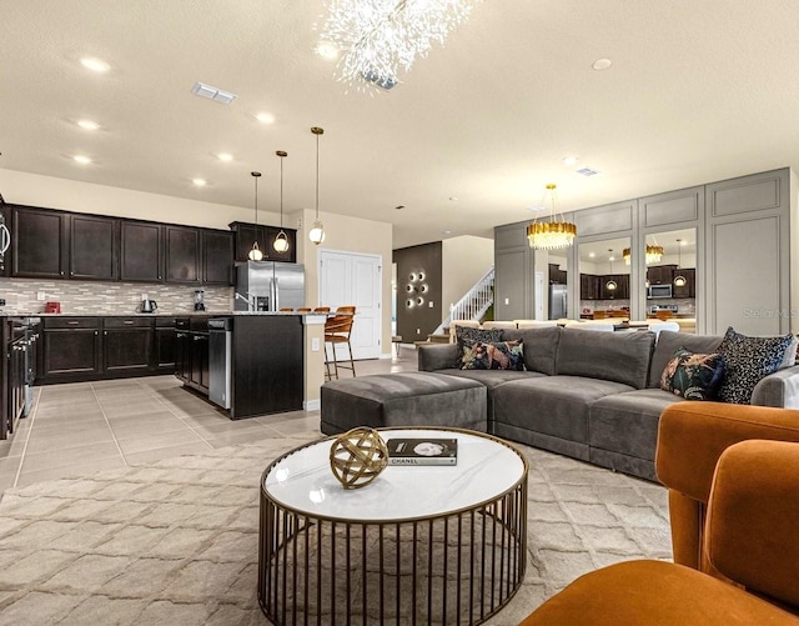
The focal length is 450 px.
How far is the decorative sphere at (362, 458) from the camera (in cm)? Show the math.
Endpoints: (359, 427), (359, 488)
Real size ≈ 19.3 cm
Size in pixels = 488 - 427 = 61 px
Depth = focal length * real size / size in pixels = 450 * 19.3 / 61 = 142.4 cm
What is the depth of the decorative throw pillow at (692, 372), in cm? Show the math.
Endpoints: (661, 375), (723, 374)
Real size ≈ 35.1 cm
Size in pixels = sqrt((723 - 661)^2 + (375 - 374)^2) = 62 px
Depth = focal length * real size / size in pixels = 450 * 35.1 / 62 = 254.8 cm
